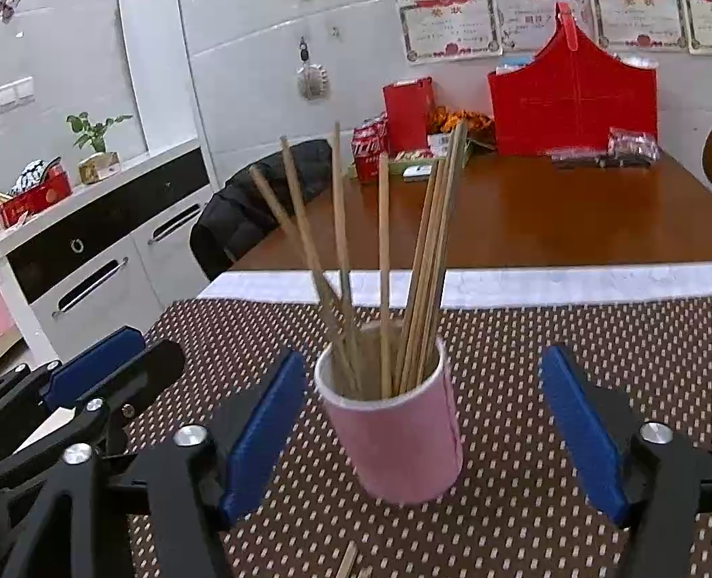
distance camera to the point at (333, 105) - 1229 millimeters
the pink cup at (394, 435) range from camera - 230 millimeters
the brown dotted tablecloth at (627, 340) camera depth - 336 millimeters
